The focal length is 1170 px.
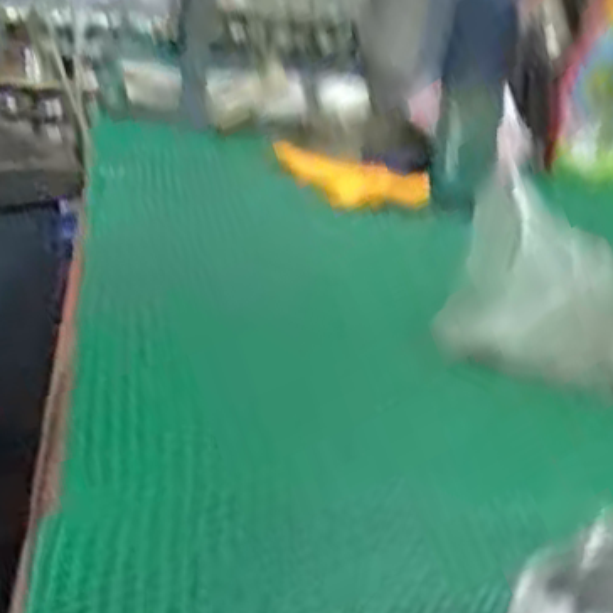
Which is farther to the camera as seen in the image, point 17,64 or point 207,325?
point 17,64

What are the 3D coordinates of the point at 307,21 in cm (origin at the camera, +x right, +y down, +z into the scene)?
(0.3, -58.3, 248.0)

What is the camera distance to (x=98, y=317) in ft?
4.00

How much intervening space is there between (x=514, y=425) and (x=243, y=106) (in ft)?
3.48

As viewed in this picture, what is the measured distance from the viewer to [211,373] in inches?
51.60

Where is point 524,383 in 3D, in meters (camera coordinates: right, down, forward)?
(0.158, 0.055, 0.841)

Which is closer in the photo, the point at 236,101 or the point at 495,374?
the point at 495,374

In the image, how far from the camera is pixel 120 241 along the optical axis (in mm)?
1212

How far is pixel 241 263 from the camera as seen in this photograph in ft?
4.25

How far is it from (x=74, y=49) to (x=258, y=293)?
3.493ft

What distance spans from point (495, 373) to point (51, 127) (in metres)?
1.75

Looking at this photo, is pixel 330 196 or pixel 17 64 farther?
pixel 17 64

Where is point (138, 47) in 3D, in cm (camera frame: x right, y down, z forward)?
(-31.9, -49.1, 231.4)

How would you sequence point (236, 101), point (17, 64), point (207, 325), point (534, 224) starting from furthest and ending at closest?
point (17, 64) > point (236, 101) > point (207, 325) > point (534, 224)

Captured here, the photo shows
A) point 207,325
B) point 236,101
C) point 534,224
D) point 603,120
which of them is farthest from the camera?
point 236,101

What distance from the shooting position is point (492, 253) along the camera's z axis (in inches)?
33.96

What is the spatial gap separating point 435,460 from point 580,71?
758 millimetres

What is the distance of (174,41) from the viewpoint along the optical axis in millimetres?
2389

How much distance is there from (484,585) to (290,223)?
797mm

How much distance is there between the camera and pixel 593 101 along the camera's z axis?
57.28 inches

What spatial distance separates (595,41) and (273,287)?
0.49 metres

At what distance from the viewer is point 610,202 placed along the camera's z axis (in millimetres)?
1547

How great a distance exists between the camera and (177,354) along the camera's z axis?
1.30 meters
